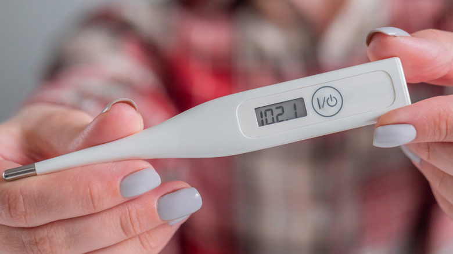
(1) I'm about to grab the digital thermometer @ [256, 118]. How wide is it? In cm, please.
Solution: 1.8 cm
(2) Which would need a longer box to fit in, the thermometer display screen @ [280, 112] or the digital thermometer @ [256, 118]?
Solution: The digital thermometer
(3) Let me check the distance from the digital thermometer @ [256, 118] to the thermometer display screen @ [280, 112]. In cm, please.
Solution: 0.8 cm
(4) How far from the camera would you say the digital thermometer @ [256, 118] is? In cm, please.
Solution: 17.4 cm
